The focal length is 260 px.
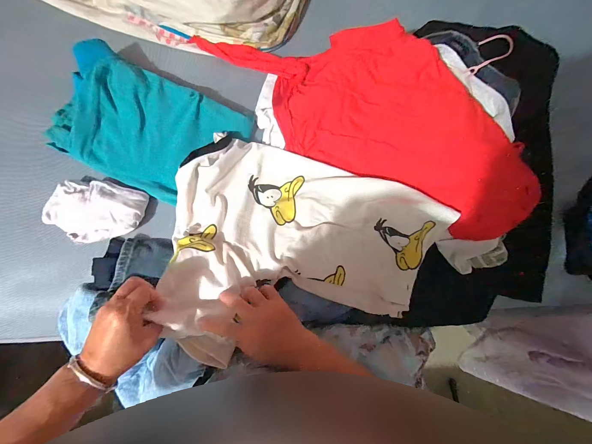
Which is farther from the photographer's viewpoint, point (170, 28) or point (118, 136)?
point (170, 28)

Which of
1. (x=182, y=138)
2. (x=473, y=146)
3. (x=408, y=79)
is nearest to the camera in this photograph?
(x=473, y=146)

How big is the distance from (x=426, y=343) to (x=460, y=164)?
14.31 inches

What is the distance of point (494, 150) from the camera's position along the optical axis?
379mm

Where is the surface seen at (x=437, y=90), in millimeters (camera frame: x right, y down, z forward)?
(222, -206, 401)

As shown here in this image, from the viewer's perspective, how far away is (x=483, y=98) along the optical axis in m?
0.423

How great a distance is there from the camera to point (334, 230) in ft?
1.511

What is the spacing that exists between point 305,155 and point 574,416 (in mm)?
648

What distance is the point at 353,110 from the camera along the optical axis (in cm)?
44.7

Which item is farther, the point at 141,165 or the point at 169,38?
the point at 169,38

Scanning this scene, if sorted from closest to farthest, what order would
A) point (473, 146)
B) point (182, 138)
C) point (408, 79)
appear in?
1. point (473, 146)
2. point (408, 79)
3. point (182, 138)

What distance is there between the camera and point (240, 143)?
0.472 meters

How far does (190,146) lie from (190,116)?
5.5 cm

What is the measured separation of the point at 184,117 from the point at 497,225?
57.5 cm

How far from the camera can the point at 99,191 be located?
43.6 centimetres

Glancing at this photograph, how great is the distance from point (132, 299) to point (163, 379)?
0.165m

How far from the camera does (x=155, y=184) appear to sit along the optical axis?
46.9 cm

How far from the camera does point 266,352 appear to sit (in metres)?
0.376

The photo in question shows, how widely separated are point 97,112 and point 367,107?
1.554 ft

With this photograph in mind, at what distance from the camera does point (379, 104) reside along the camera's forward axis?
43.6 cm

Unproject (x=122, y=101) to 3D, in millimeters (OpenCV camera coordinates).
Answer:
(-311, -215, 457)

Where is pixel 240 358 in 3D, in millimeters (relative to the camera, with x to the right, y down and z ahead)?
(-85, 207, 386)
